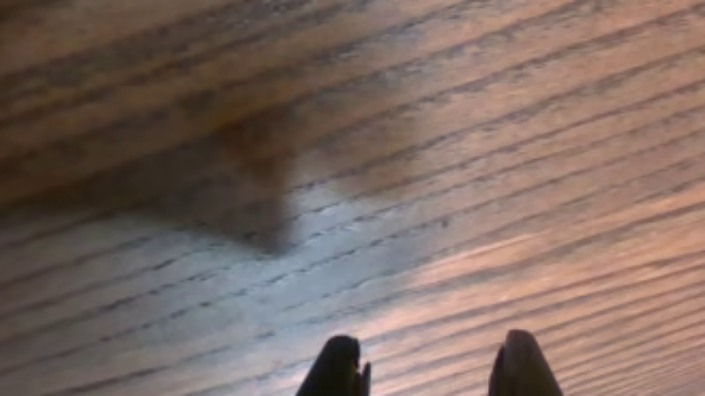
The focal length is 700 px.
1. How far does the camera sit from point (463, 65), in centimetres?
9.3 cm
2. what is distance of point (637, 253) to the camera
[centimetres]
13.6 cm
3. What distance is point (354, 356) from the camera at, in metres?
0.087 m
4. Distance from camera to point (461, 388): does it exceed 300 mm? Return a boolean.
false
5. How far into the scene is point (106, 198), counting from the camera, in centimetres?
8.9 cm
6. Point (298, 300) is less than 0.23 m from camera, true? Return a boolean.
true
